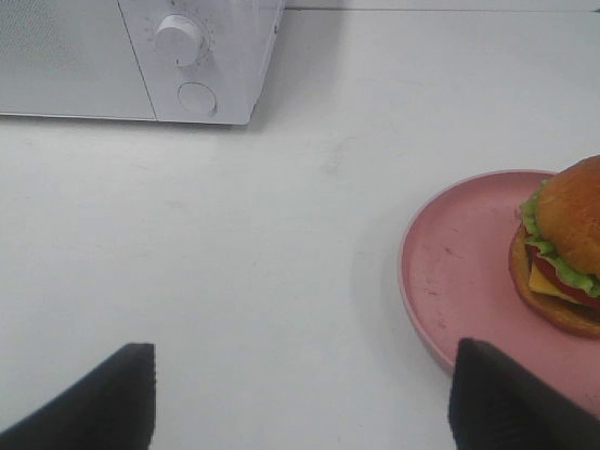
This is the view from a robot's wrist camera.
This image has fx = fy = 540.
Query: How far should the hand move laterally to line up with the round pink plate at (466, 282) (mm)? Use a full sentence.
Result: The lateral move that lines the hand up with the round pink plate at (466, 282) is 129 mm right.
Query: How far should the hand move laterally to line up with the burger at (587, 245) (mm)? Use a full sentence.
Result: The lateral move that lines the hand up with the burger at (587, 245) is 177 mm right.
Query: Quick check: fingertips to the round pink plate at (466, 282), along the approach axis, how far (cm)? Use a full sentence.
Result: The forward distance from the fingertips along the gripper's axis to the round pink plate at (466, 282) is 26.7 cm.
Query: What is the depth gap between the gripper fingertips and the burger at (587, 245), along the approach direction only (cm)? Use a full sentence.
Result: The approach depth from the fingertips to the burger at (587, 245) is about 20.2 cm.
